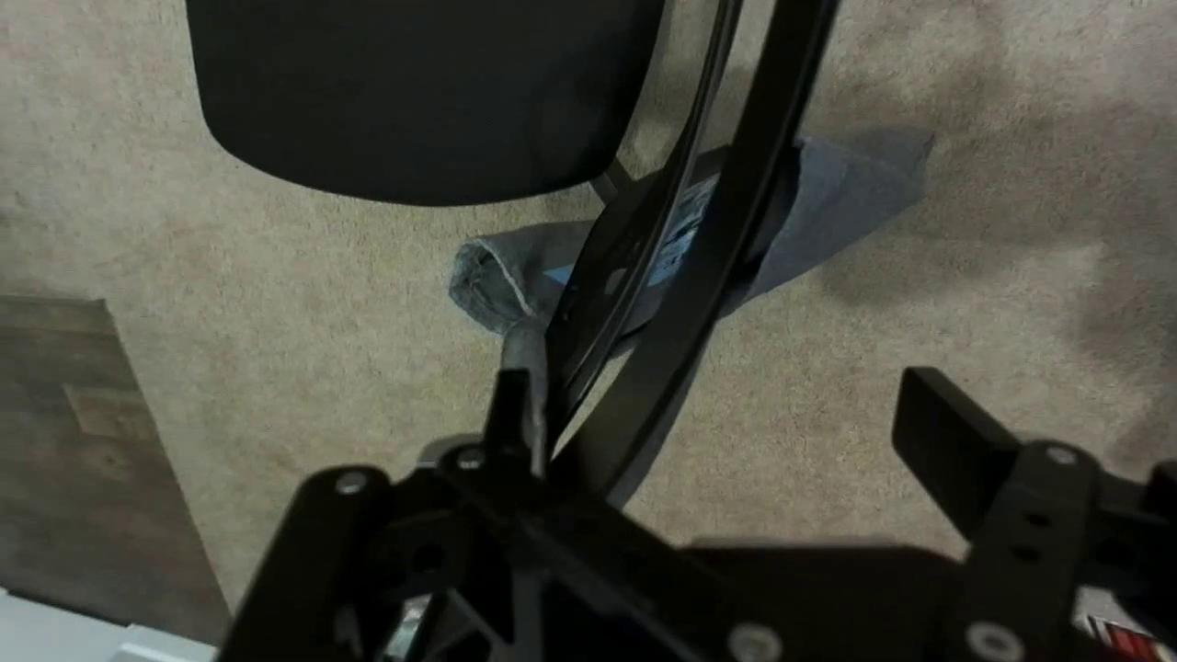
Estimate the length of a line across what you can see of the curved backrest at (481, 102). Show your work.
Real size ≈ 42.9 cm
Opposite edges: (201, 102), (634, 102)
Size in pixels = 634 − 201 = 433 px
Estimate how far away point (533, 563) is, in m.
0.093
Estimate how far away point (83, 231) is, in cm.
152.0
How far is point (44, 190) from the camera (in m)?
1.504
